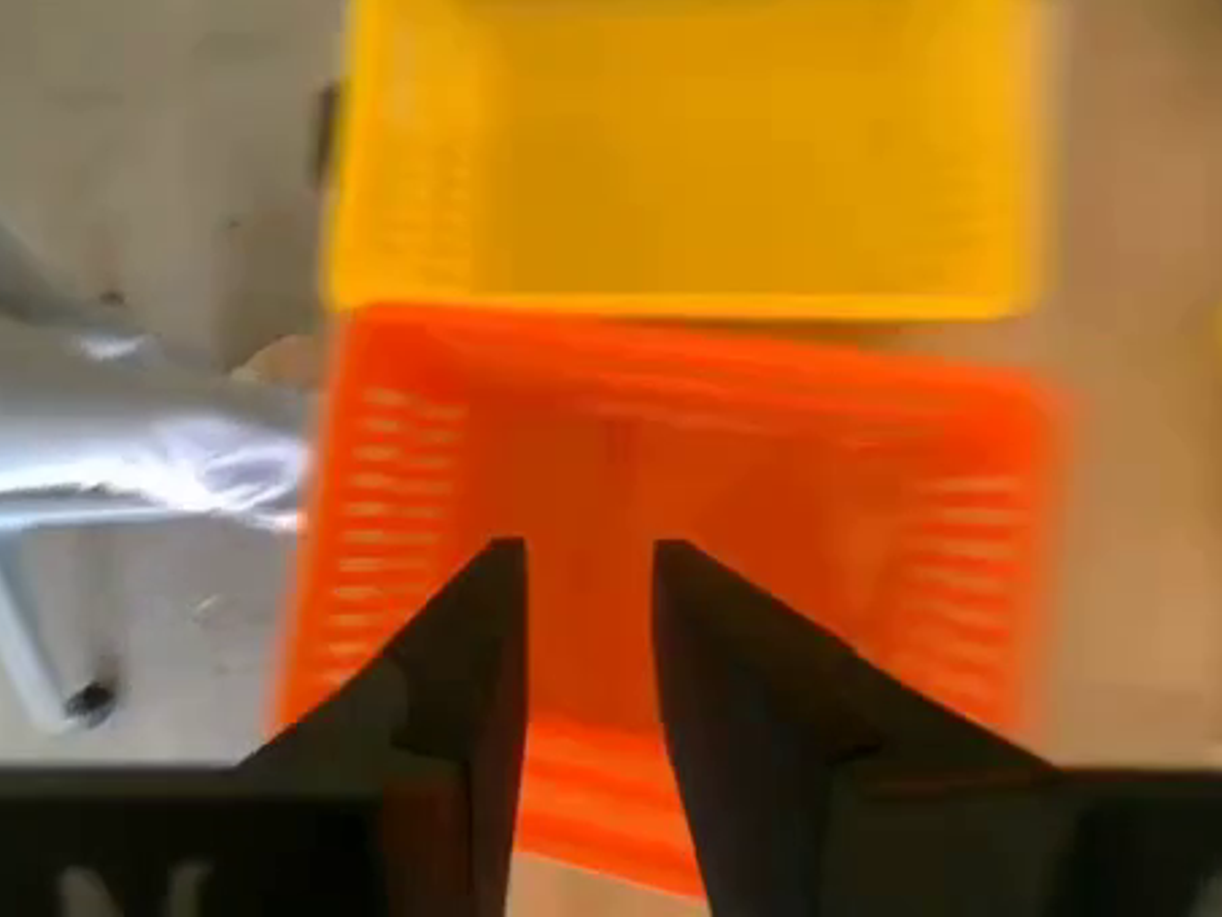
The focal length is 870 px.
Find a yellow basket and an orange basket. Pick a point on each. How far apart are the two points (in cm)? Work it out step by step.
Yellow basket: pixel (678, 130), depth ≈ 25.2 cm
Orange basket: pixel (586, 435), depth ≈ 24.7 cm
Gap in the image plane ≈ 9.3 cm
Depth gap = 25.2 - 24.7 = 0.5 cm
Total distance = √(gap in the image plane² + depth gap²) = √(9.3² + 0.5²) = 9.3 cm
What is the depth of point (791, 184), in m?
0.242
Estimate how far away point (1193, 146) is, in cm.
33.8
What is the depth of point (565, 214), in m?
0.259
